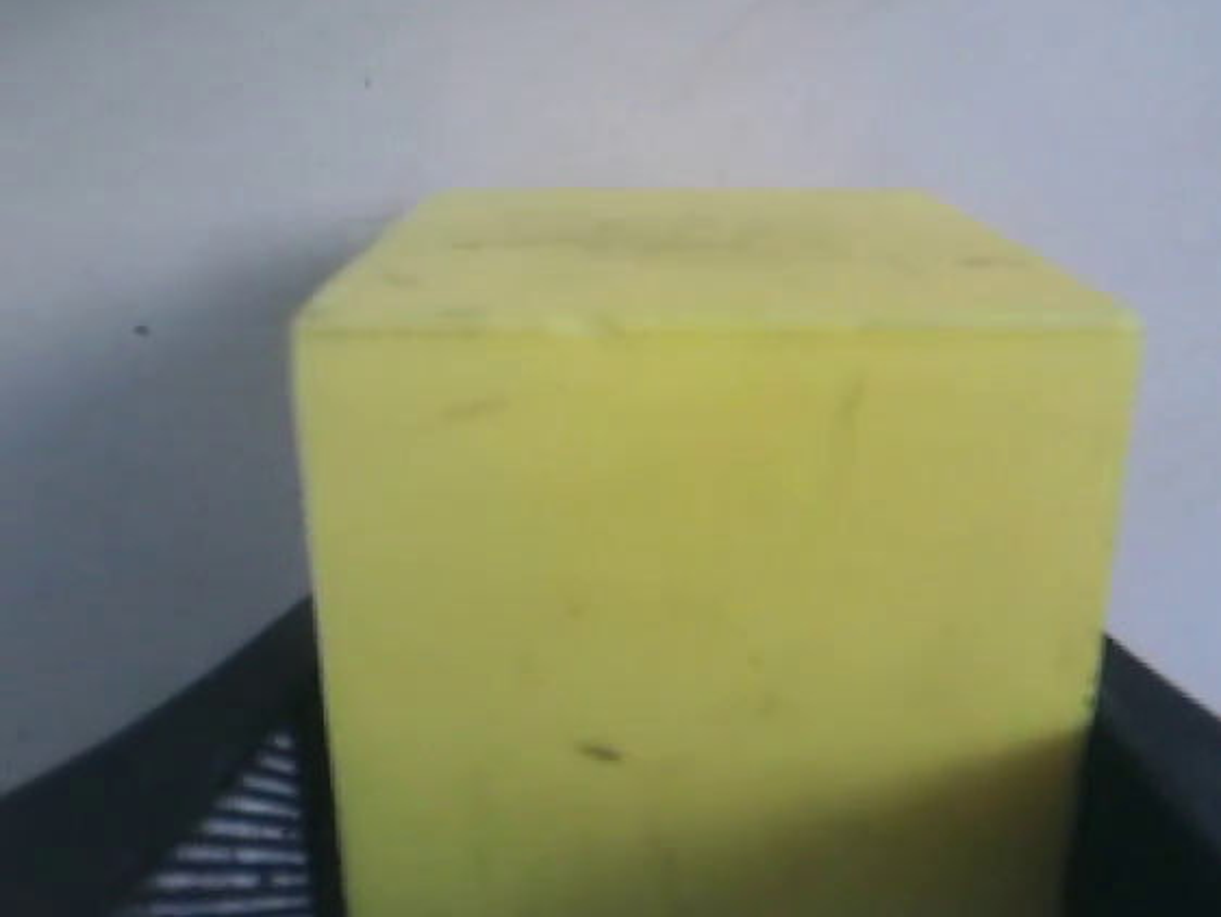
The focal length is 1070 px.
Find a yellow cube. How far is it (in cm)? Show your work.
Location: (711, 494)
Edge pixels: (313, 554), (1111, 554)
Size in pixels = 1111 − 313 = 798 px
True size ≈ 5.3 cm
Distance from the camera = focal length × true size / size in pixels = 1070 × 5.3 / 798 = 7.1 cm
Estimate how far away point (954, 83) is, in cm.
14.3
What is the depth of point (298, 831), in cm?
7.7
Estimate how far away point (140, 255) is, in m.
0.136
